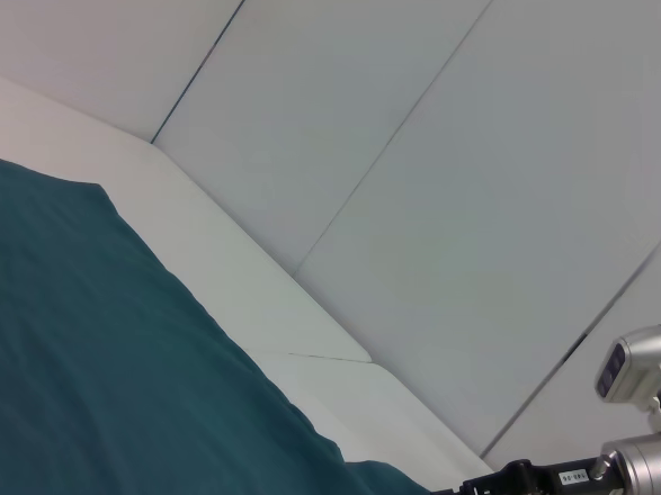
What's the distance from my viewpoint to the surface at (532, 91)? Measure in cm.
88.6cm

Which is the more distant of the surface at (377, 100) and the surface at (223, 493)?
the surface at (377, 100)

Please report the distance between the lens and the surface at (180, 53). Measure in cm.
109.4cm

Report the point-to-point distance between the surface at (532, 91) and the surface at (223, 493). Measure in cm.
66.3cm

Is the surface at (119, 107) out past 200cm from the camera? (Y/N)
N

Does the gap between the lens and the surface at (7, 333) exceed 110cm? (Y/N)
N

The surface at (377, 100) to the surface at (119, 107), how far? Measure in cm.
40.5cm

